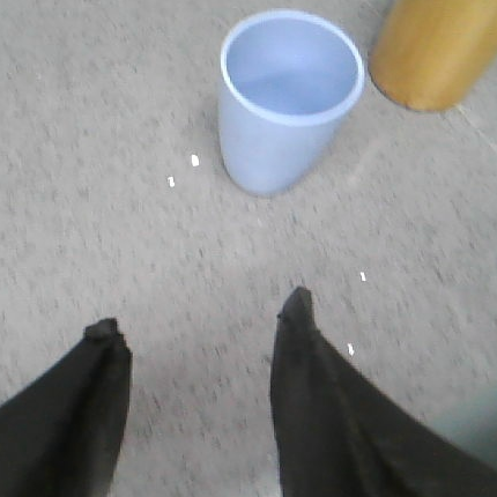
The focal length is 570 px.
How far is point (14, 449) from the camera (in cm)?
7.1
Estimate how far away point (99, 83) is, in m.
0.426
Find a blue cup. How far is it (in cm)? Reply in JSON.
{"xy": [292, 67], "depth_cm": 35.3}
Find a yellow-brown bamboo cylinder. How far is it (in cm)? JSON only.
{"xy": [446, 29], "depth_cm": 37.1}
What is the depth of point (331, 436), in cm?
8.9
